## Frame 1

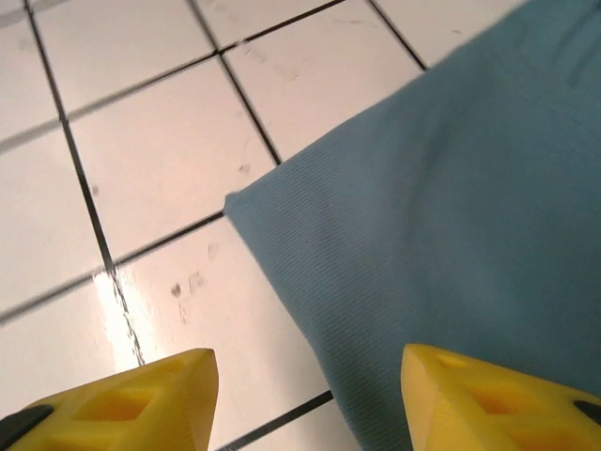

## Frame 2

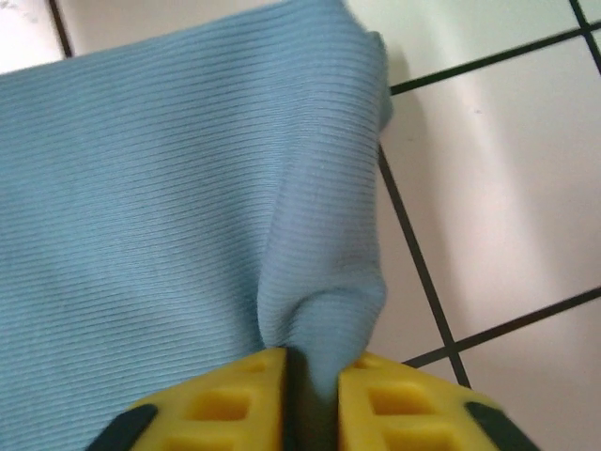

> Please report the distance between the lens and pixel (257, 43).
about 9.7 cm
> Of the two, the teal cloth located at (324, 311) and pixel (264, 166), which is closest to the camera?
the teal cloth located at (324, 311)
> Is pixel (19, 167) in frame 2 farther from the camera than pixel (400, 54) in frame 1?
no
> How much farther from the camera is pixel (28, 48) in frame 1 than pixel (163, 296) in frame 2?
12.2 cm
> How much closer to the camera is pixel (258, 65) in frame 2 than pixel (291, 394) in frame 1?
6.0 cm
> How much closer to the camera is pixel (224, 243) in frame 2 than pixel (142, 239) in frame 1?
7.5 cm
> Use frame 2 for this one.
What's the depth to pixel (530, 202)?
about 14.3 cm
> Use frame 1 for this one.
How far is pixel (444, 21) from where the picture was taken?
about 22.0 cm
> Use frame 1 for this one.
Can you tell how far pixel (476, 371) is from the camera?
about 7.3 cm
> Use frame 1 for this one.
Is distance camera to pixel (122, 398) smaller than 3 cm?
no
